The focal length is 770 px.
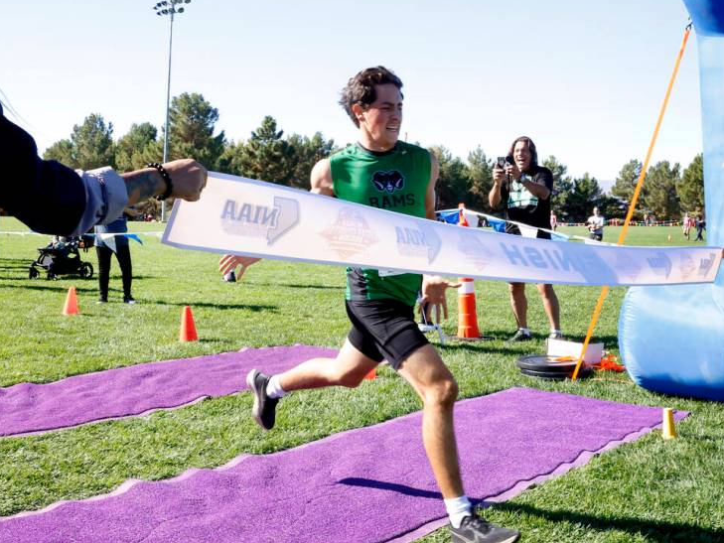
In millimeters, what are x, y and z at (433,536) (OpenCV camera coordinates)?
(343, 1271, 3657)

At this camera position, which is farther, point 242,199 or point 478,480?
point 478,480

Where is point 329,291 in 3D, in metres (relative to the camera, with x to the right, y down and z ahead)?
(-0.64, 0.39, 15.13)

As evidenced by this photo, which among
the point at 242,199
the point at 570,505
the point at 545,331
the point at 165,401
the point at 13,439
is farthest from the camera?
the point at 545,331

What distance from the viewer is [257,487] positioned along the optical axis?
428cm

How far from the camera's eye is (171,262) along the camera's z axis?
75.3 feet

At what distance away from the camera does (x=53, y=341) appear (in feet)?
29.1

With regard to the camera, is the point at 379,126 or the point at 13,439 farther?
the point at 13,439

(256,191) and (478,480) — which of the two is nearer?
(256,191)

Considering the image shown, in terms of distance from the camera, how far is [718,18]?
18.3 ft

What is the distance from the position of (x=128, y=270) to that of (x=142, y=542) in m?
9.35

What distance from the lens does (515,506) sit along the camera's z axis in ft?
13.0

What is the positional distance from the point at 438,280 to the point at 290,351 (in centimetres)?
464

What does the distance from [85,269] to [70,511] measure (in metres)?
13.7

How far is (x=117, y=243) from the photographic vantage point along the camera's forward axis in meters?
11.9

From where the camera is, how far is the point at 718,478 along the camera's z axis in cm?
436

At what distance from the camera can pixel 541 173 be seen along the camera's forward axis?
29.6 feet

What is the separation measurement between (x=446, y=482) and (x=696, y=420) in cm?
299

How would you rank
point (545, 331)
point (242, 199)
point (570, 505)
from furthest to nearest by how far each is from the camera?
point (545, 331), point (570, 505), point (242, 199)

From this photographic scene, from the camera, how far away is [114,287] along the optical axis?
606 inches

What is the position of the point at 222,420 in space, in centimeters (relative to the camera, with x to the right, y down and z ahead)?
(-102, 110, 568)

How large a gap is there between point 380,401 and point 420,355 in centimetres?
261

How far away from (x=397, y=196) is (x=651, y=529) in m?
2.09
